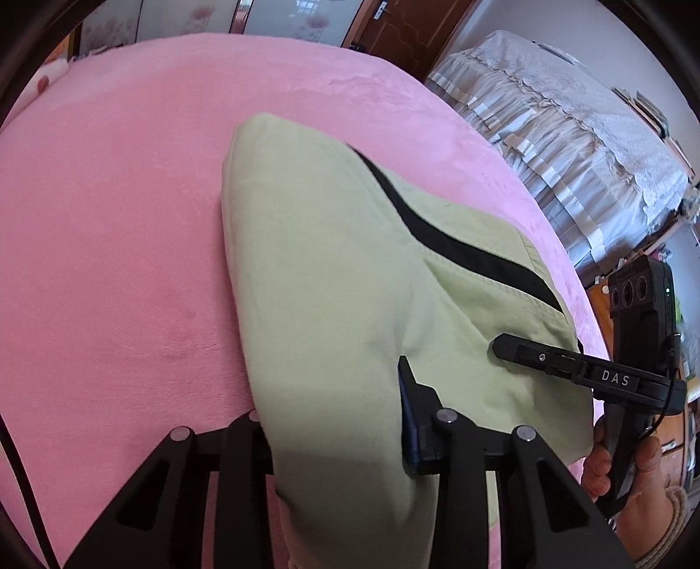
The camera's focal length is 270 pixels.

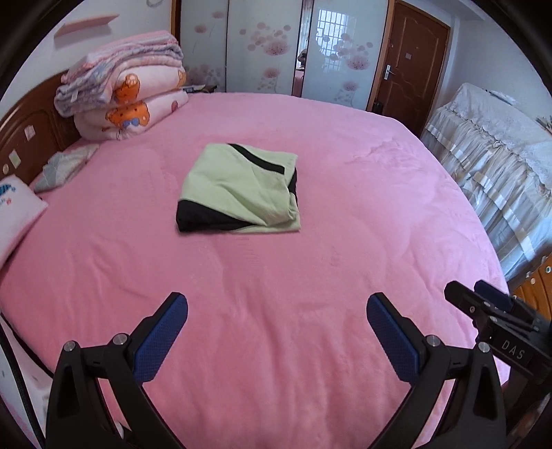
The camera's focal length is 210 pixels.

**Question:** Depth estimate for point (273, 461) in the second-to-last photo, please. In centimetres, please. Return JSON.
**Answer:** {"answer_cm": 6.4}

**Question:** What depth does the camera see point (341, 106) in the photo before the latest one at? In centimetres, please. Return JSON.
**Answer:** {"answer_cm": 36.6}

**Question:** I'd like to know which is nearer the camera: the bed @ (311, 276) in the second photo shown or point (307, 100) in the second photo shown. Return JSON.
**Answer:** {"answer": "bed @ (311, 276) in the second photo shown"}

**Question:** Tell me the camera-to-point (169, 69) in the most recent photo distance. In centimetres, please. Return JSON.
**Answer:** {"answer_cm": 82.4}

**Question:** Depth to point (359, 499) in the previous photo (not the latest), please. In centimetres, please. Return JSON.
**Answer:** {"answer_cm": 6.0}

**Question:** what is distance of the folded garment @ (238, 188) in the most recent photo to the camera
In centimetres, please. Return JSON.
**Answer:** {"answer_cm": 46.9}

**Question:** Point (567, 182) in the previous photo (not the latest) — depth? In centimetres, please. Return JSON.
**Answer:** {"answer_cm": 75.4}

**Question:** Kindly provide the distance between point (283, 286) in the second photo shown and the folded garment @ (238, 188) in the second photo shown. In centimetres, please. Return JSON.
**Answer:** {"answer_cm": 23.9}

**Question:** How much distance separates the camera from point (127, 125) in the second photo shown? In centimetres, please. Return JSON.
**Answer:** {"answer_cm": 73.0}

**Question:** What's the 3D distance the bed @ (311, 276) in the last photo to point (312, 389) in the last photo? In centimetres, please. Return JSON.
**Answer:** {"answer_cm": 20.3}

